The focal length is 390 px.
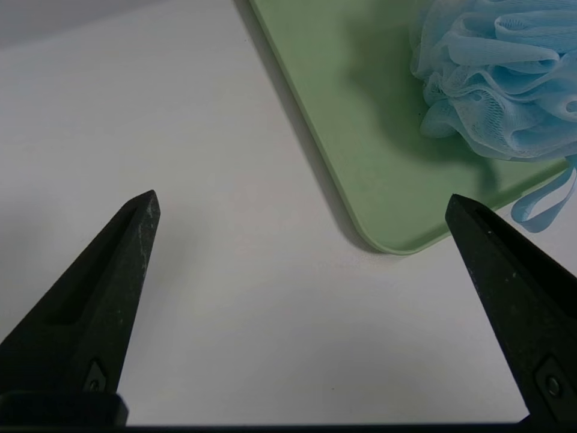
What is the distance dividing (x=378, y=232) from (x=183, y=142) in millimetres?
142

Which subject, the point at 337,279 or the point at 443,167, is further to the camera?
the point at 443,167

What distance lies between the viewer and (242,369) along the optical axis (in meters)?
0.232

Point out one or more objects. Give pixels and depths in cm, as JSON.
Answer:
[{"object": "pouf", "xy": [525, 79], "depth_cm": 21.3}]

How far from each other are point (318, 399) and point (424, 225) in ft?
0.447

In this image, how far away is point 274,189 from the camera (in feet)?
0.836

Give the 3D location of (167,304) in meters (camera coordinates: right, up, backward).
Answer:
(-0.072, -0.052, -0.227)

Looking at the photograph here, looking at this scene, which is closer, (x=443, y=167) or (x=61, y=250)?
(x=61, y=250)

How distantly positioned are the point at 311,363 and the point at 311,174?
12.2cm

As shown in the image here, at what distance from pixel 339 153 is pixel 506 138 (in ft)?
0.328

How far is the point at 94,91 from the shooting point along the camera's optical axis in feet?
0.772

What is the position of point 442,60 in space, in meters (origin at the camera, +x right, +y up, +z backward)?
(0.094, 0.095, -0.240)

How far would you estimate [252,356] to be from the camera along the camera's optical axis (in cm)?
23.4

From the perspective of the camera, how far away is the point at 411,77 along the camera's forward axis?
29.4cm

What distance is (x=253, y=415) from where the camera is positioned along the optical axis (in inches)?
9.02

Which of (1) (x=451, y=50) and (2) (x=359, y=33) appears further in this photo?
(2) (x=359, y=33)

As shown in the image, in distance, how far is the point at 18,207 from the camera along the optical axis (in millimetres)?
214

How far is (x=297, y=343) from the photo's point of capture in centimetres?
24.3
